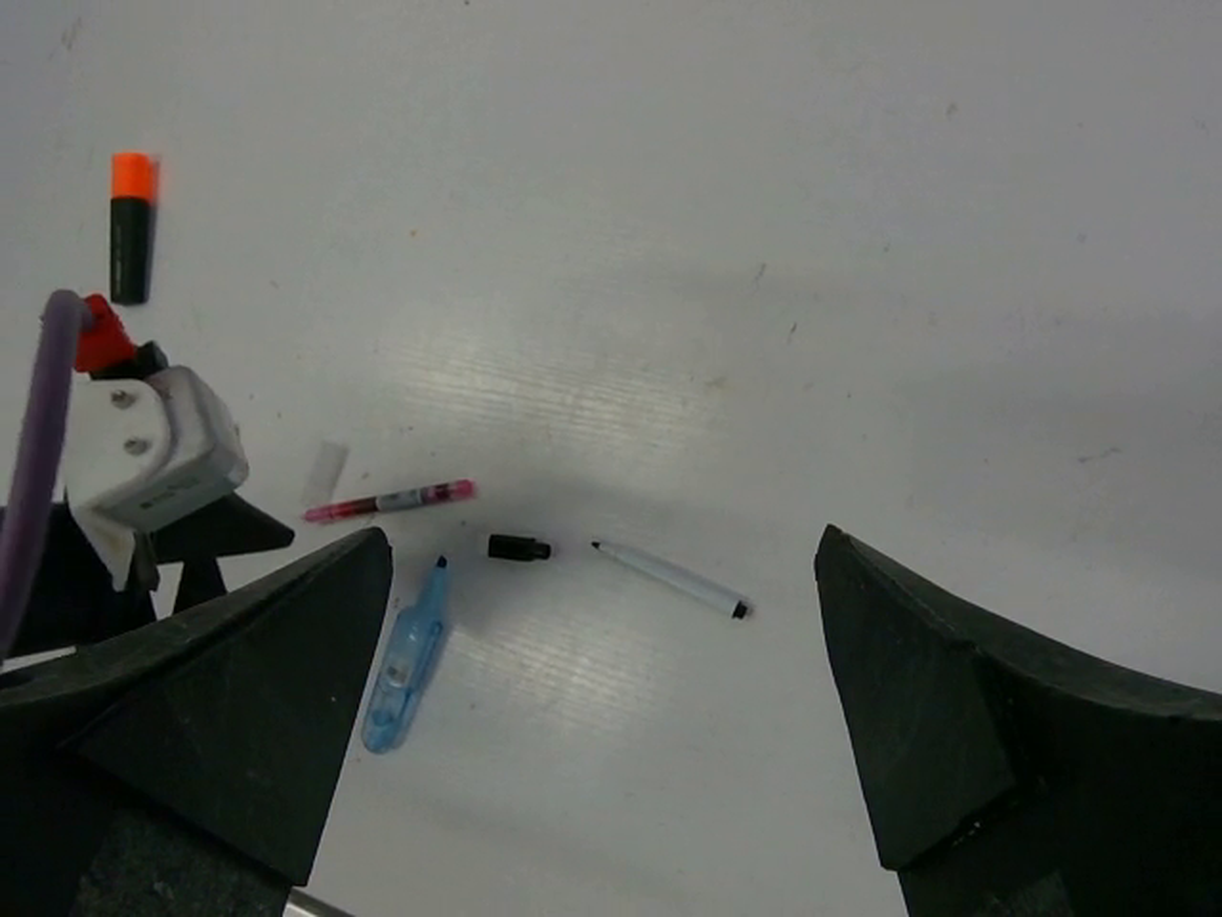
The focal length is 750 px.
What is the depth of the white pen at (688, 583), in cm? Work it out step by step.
Physical size: about 8.8 cm
Edge pixels: (601, 540), (751, 614)
Apparent size = sqrt((751 - 601)^2 + (614 - 540)^2) = 167 px
Distance from the camera = focal length * physical size / apparent size = 750 * 8.8 / 167 = 39.5 cm
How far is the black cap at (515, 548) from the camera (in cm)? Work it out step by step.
Physical size: about 3.5 cm
Edge pixels: (487, 546), (550, 551)
Apparent size = sqrt((550 - 487)^2 + (551 - 546)^2) = 63 px
Distance from the camera = focal length * physical size / apparent size = 750 * 3.5 / 63 = 41.7 cm
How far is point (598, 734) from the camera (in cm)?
39.5
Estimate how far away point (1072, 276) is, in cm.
34.7
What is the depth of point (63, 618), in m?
0.26
